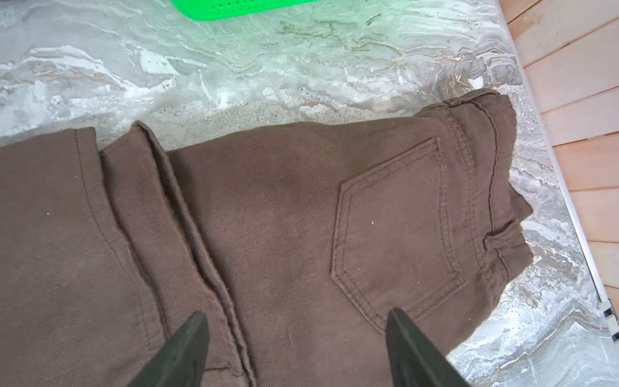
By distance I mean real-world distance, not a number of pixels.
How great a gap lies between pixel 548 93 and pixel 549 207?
17.0cm

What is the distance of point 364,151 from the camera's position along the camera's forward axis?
8.40 inches

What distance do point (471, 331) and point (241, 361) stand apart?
0.184m

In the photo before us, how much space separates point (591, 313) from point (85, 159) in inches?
21.38

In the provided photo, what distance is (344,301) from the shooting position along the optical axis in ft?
0.681

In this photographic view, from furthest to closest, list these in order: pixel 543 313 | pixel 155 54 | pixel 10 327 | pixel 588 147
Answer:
1. pixel 588 147
2. pixel 543 313
3. pixel 155 54
4. pixel 10 327

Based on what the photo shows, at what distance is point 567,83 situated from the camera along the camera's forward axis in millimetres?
365

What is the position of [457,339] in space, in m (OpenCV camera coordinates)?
(0.119, 0.110, 0.222)

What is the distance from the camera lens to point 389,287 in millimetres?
215

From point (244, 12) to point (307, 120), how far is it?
114 millimetres

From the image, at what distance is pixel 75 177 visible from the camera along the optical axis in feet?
0.579

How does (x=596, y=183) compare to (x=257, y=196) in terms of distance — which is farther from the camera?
(x=596, y=183)

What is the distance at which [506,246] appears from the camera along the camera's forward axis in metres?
0.244

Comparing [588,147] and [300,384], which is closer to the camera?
[300,384]

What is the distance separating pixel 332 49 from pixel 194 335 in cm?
27.7

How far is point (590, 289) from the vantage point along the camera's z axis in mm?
337

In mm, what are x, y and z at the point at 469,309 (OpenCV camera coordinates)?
(130, 88, 224)

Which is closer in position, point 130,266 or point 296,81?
point 130,266

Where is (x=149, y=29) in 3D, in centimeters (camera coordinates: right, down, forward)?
(-15.4, -14.8, 23.1)

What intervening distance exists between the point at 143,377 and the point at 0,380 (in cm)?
20.4

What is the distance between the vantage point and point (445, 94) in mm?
306

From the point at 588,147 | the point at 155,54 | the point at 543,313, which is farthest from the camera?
the point at 588,147

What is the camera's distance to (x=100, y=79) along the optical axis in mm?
219
